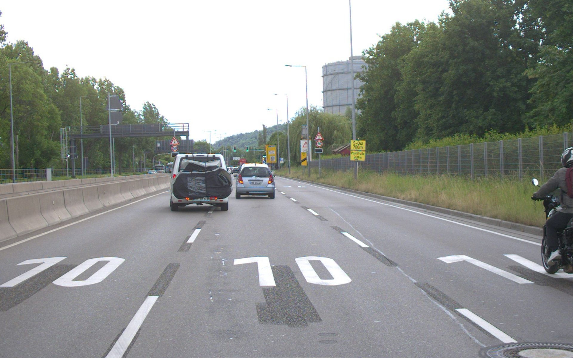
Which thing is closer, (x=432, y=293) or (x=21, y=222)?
(x=432, y=293)

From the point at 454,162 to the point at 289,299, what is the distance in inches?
1436

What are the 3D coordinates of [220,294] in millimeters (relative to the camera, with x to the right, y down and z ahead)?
(-755, 1391, 12056)

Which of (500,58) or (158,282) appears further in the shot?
(500,58)

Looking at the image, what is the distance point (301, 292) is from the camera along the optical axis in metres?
12.2

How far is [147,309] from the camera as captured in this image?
1067 centimetres

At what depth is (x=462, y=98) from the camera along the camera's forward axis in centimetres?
6644

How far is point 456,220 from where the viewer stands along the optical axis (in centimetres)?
2713

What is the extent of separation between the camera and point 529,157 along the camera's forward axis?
33948 mm

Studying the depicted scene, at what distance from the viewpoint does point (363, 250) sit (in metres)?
18.0

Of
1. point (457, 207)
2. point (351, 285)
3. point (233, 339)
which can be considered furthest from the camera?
point (457, 207)

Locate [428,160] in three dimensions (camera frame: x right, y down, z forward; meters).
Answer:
(7.65, -0.80, 54.25)

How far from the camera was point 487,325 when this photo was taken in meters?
9.64

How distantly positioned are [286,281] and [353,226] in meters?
11.9

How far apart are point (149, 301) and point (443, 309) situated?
10.5ft

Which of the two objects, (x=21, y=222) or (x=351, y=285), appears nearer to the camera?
(x=351, y=285)

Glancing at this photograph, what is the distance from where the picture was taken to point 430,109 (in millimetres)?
76029

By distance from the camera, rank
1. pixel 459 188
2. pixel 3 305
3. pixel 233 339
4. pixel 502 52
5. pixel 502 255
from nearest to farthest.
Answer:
pixel 233 339 < pixel 3 305 < pixel 502 255 < pixel 459 188 < pixel 502 52

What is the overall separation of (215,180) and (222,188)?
0.32 metres

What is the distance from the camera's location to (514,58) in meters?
65.3

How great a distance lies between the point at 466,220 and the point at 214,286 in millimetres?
15154

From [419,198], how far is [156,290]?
87.2 ft

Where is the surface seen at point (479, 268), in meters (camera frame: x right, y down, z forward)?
(2.83, 1.35, 14.86)
